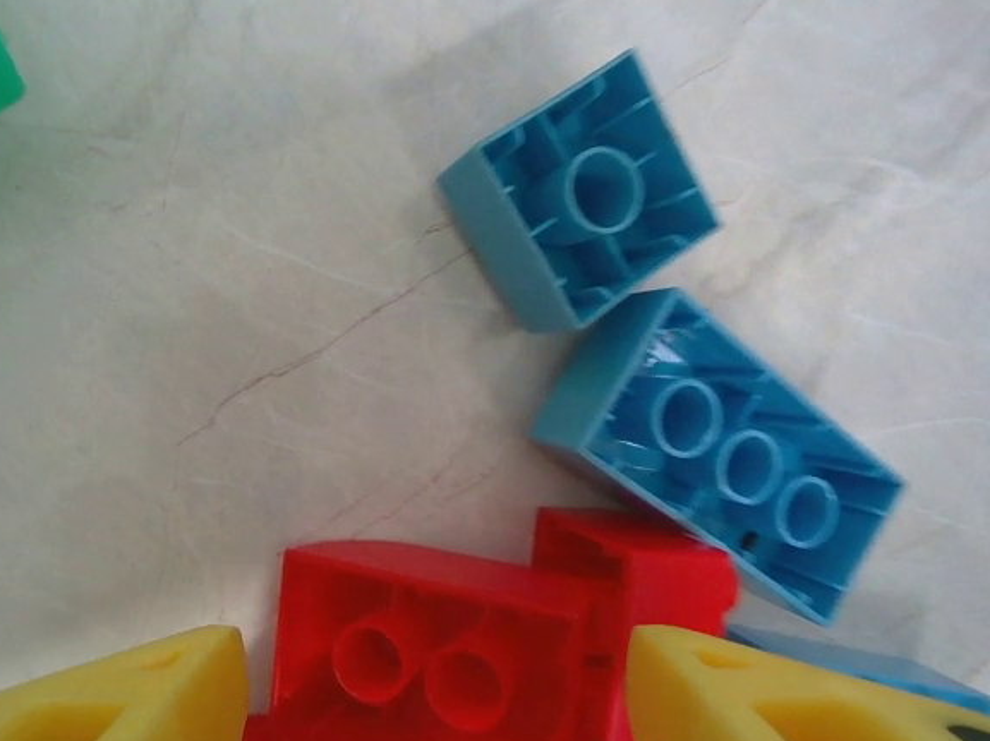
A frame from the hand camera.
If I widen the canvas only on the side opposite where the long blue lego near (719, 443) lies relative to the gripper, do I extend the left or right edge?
left
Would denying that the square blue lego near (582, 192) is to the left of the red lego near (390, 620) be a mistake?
no
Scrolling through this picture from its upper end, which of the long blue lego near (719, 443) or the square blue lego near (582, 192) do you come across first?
the square blue lego
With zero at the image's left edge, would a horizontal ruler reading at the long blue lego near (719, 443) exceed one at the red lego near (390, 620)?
yes
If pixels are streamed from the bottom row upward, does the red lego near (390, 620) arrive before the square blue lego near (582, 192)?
yes
